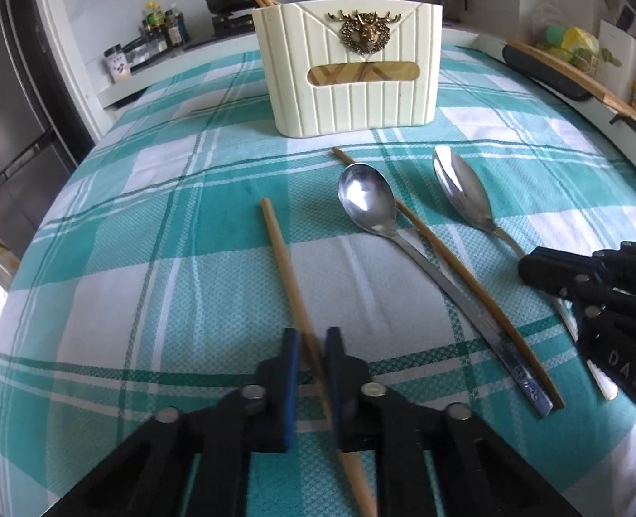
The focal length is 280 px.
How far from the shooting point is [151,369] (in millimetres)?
122

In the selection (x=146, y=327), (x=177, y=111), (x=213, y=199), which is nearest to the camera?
(x=146, y=327)

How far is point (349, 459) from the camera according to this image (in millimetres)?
93

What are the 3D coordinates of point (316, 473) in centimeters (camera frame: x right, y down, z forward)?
(0.0, 8.8, 9.0)

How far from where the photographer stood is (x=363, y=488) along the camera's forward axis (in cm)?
8.4

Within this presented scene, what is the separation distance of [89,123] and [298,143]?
0.69m

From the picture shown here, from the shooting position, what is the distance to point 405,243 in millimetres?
155

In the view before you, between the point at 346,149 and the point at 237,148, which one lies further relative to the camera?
the point at 237,148

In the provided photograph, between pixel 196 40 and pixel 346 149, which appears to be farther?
pixel 196 40

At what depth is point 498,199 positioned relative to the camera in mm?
174

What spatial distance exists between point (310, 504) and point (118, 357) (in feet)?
0.43

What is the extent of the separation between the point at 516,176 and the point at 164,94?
62.0 cm

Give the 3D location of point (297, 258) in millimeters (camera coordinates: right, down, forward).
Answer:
(-11, 0, 158)

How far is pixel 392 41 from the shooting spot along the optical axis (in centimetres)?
17.1

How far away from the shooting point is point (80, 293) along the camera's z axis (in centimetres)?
15.9

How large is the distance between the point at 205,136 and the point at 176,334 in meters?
0.23

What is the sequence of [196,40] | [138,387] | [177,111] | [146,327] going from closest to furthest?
[138,387]
[146,327]
[177,111]
[196,40]

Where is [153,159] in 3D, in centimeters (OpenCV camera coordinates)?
(-18.2, -11.2, 26.0)

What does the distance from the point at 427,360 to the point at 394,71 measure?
0.724 feet

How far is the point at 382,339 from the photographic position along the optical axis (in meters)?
0.12

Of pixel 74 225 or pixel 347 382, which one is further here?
pixel 74 225

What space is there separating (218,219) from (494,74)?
22.60 inches

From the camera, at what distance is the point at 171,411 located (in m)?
0.06
